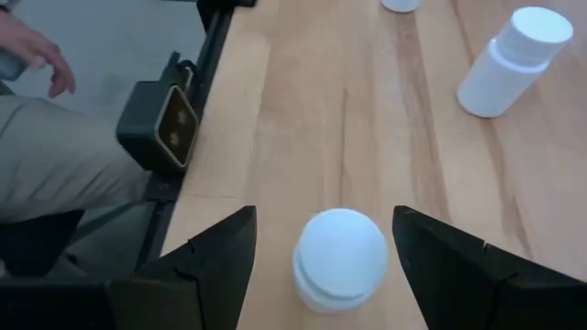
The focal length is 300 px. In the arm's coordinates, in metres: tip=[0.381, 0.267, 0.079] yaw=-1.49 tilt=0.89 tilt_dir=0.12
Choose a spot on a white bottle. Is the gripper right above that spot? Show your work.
White bottle: pixel (341, 258)
Where the gripper would land: (323, 231)
Gap right in the picture ≈ 0.007 m
Gap up in the picture ≈ -0.012 m
Picture right, in the arm's axes = (cos(yaw), sin(yaw)) = (cos(-1.49), sin(-1.49)) = (0.081, -0.997)
Picture up, in the arm's axes = (-sin(yaw), cos(yaw)) = (0.997, 0.081)
Move = gap right × picture right + gap up × picture up = 0.007 × (0.081, -0.997) + (-0.012) × (0.997, 0.081) = (-0.011, -0.008) m
New position = tip + move = (0.381, 0.267) + (-0.011, -0.008) = (0.370, 0.259) m
Length of the move = √((-0.011)² + (-0.008)²) = 0.014 m
Lined up (within 0.02 m)? 0.014 < 0.02, so yes
